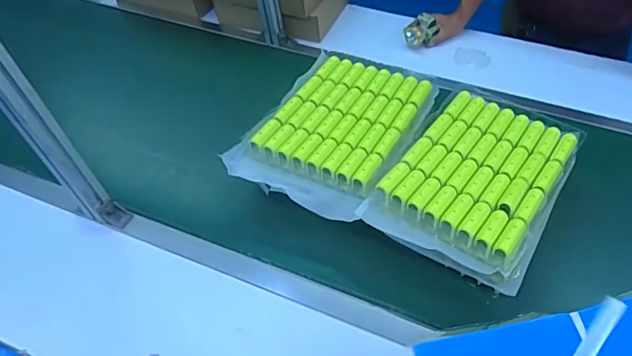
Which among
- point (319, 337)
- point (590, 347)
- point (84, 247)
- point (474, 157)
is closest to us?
point (590, 347)

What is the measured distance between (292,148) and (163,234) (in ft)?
0.98

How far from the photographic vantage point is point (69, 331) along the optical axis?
82.5cm

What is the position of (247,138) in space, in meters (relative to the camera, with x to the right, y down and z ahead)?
(-0.129, -0.077, 0.945)

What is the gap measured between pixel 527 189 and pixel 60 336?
2.701ft

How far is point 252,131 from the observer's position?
961mm

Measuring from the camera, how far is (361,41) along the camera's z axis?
140.6 centimetres

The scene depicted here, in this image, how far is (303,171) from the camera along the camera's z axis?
0.89 meters

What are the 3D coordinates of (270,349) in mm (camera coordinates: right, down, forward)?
(-71, 279, 762)

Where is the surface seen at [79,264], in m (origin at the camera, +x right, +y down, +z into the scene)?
(-0.430, 0.161, 0.922)

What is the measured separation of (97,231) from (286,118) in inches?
16.73

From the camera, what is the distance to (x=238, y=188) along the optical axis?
103.3 centimetres

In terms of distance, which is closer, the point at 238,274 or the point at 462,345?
the point at 462,345

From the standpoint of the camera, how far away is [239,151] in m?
0.93

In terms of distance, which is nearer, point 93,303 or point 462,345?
point 462,345

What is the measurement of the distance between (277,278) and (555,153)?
558 mm

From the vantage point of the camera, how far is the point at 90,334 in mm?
818

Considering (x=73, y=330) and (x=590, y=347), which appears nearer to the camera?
(x=590, y=347)

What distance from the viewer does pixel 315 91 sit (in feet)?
3.37

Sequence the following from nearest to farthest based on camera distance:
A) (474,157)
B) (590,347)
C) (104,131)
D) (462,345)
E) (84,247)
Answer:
(590,347), (462,345), (474,157), (84,247), (104,131)

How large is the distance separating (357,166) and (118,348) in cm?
49.5

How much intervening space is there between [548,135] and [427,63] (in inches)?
20.24

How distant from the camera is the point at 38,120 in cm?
80.7
